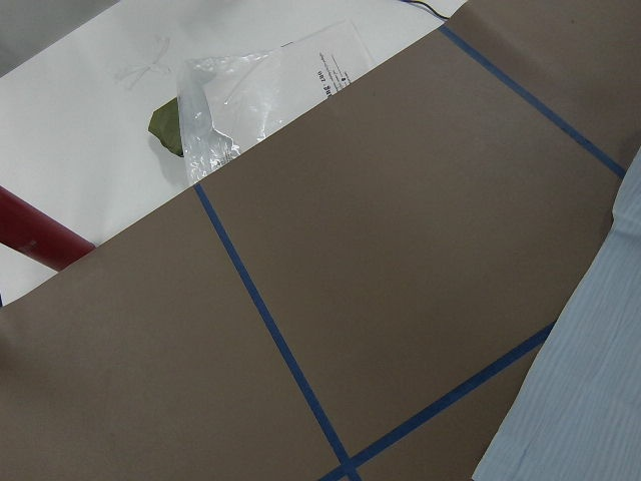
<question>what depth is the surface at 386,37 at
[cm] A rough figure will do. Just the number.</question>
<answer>80</answer>
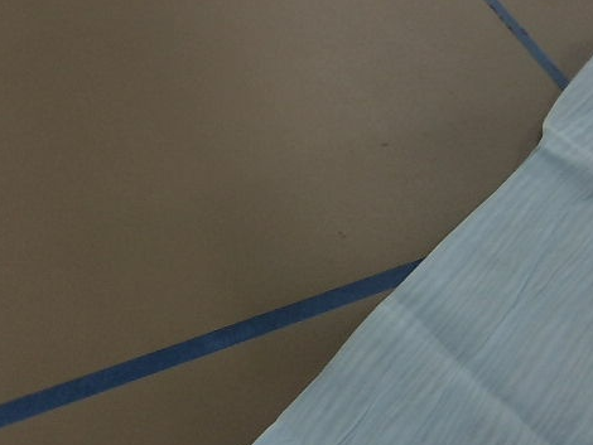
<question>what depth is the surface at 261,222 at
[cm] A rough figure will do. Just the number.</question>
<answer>31</answer>
